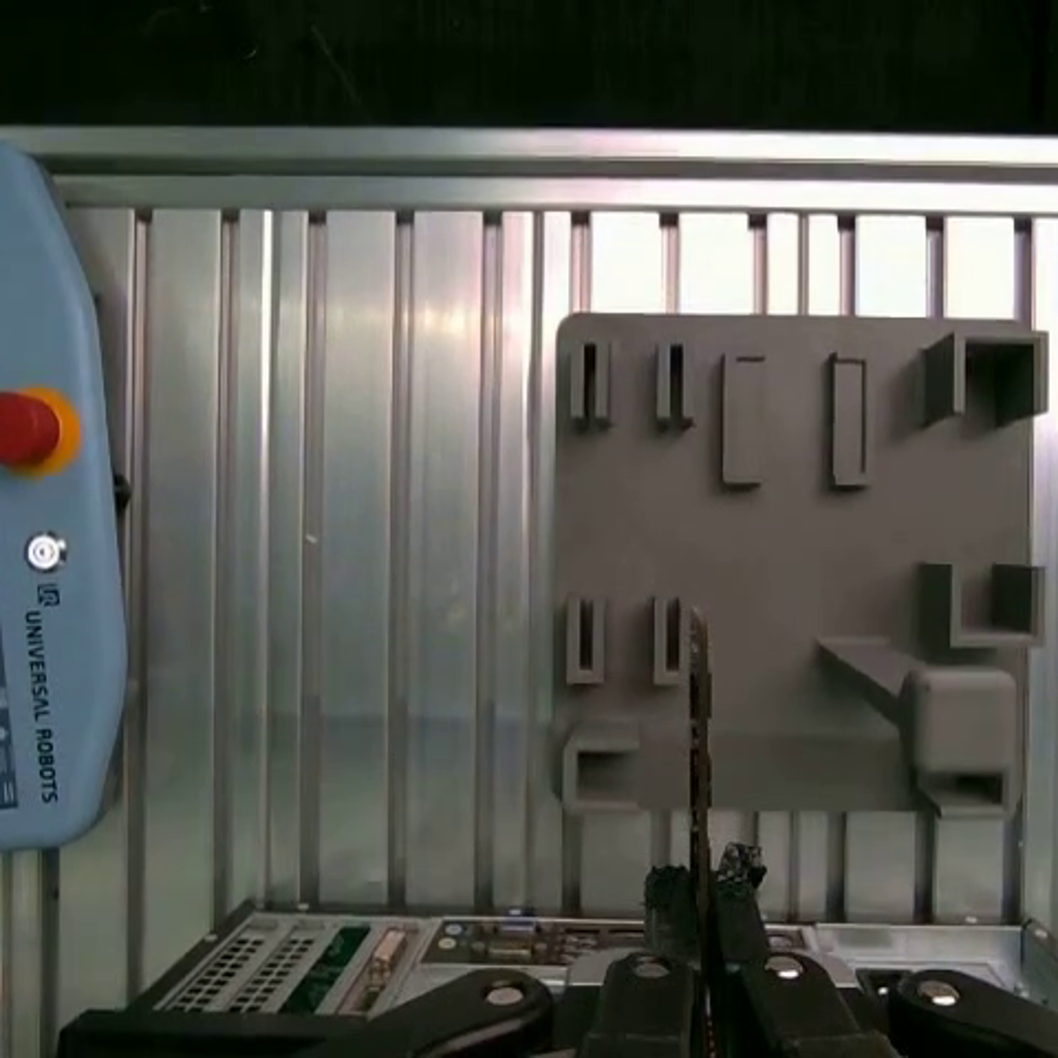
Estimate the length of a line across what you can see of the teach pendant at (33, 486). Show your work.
True size ≈ 28.6 cm
Edges: (33, 159), (33, 847)
Size in the image = 847 - 159 = 688 px
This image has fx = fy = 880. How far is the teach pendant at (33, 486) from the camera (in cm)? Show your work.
Distance from the camera = focal length * true size / size in the image = 880 * 28.6 / 688 = 36.6 cm
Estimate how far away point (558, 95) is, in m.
1.187
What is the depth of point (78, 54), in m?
1.190
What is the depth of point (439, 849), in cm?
39.2
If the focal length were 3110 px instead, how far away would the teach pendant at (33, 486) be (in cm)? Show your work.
Distance from the camera = focal length * true size / size in the image = 3110 * 28.6 / 688 = 129.3 cm
